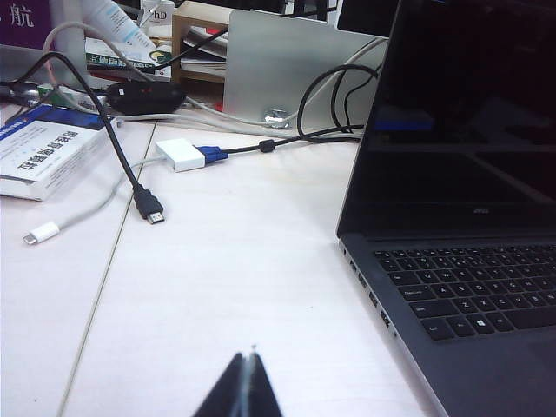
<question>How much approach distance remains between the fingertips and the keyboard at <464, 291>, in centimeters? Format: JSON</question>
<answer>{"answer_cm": 19.8}</answer>
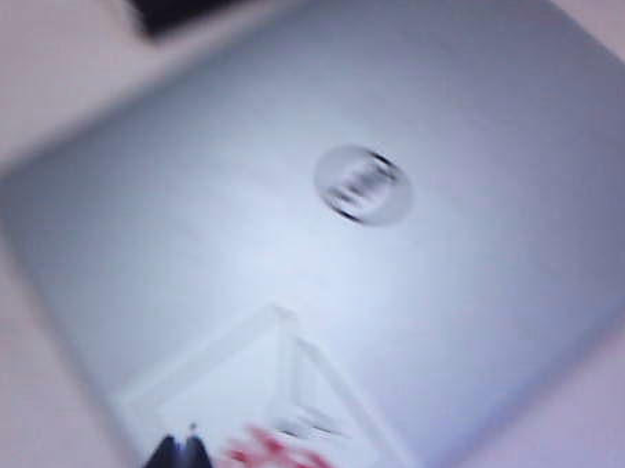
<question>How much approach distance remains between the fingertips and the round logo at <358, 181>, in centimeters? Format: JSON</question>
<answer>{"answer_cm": 21.1}</answer>
